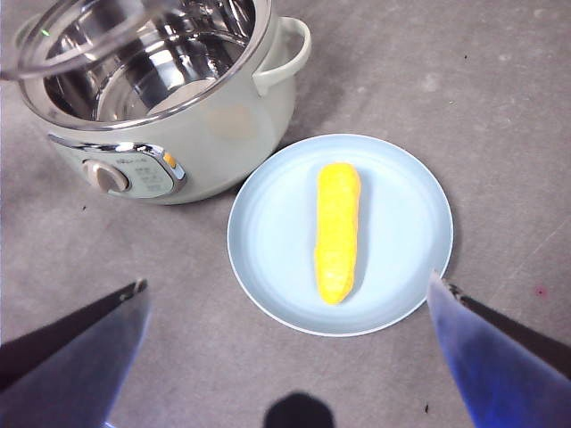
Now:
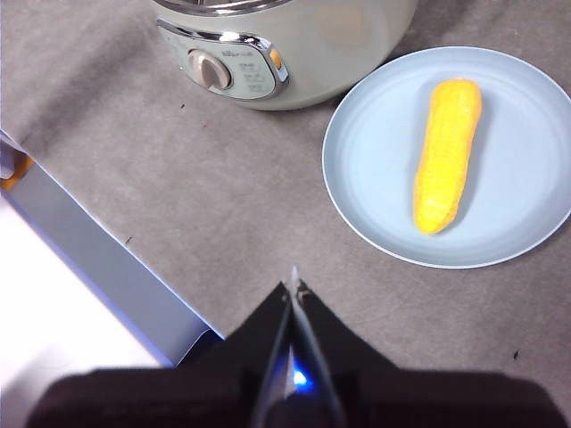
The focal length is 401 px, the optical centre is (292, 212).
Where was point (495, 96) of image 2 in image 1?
[372, 172]
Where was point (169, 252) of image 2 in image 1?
hidden
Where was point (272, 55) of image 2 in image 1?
[166, 158]
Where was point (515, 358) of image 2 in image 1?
[426, 412]
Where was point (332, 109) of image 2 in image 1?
[234, 196]
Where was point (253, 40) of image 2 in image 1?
[146, 148]
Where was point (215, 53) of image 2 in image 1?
[109, 161]
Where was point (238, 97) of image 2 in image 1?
[138, 197]
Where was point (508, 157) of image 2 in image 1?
[390, 224]
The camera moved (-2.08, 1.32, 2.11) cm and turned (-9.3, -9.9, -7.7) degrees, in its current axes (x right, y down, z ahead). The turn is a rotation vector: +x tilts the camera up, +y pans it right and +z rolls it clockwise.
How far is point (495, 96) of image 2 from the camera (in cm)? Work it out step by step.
Same point in image 1: (372, 172)
Lens distortion: small
Corrected for the turn = (372, 172) rotated by (9.3, 9.9, 7.7) degrees = (461, 118)
Shift in x = 461 - 495 = -34 px
Pixels from centre = 461 - 292 = 169 px
Depth = (focal length · move right - pixels from centre · move ahead) / shift = (401 · (-2.08) - 169 · 2.11) / (-34) = (-834.08 - 356.59) / (-34) = -1190.67 / (-34) = 35.0 cm
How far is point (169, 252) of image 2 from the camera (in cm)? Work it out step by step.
Same point in image 1: hidden, so can't triangulate
Estimated depth ≈ 38.4 cm
